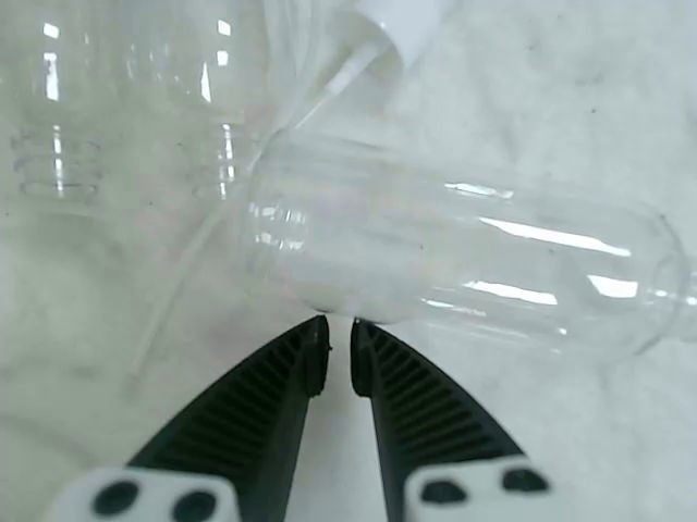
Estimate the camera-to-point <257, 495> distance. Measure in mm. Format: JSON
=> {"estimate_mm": 79}
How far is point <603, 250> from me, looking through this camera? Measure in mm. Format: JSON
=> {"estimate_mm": 137}
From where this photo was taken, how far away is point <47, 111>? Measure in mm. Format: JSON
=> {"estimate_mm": 143}
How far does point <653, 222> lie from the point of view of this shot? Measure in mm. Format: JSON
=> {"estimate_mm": 137}
